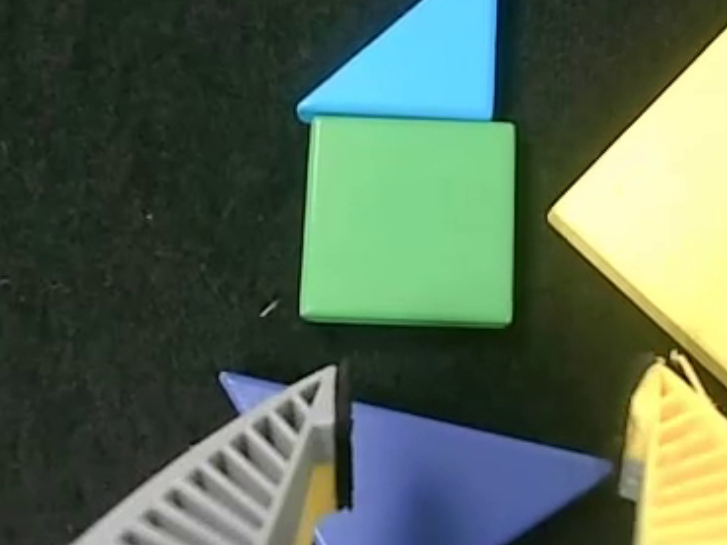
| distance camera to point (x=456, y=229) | 15 centimetres |
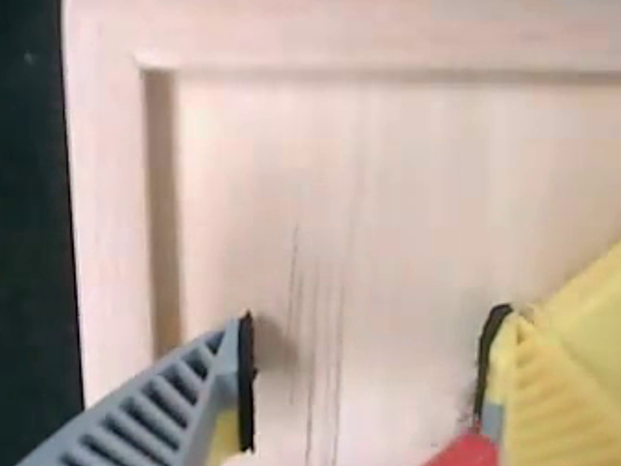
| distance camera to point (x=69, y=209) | 12 centimetres |
